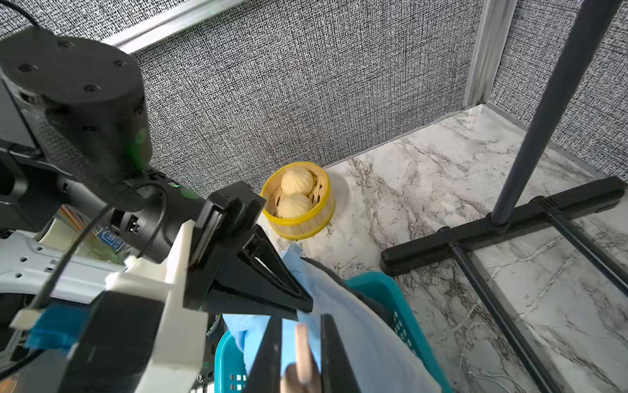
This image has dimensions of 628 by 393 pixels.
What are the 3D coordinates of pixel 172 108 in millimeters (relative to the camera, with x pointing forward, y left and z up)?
(505, 307, 177)

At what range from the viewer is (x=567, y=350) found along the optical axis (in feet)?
1.109

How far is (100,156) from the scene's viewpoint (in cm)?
13.0

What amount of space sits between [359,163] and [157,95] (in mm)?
478

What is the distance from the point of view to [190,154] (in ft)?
1.919

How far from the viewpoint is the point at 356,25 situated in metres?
0.502

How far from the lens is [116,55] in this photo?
0.135 metres

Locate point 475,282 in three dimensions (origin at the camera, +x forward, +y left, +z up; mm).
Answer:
(384, -245, -122)

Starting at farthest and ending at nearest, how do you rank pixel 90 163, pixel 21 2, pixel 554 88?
pixel 21 2
pixel 554 88
pixel 90 163

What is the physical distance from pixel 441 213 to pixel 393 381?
0.332 meters

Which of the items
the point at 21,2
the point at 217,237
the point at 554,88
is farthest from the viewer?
the point at 21,2

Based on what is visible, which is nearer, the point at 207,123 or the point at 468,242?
the point at 468,242

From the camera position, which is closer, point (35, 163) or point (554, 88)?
point (35, 163)

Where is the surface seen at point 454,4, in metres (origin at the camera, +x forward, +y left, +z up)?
(0.528, -0.297, 0.380)

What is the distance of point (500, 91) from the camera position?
2.069 ft

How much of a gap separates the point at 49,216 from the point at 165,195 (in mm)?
84

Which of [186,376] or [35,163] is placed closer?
[186,376]

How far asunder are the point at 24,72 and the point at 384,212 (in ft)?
1.695

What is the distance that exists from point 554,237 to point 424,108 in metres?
0.406

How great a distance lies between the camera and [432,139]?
0.620m

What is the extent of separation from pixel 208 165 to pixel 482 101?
74.6 cm

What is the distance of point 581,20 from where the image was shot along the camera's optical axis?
21.2cm

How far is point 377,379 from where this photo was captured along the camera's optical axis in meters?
0.248
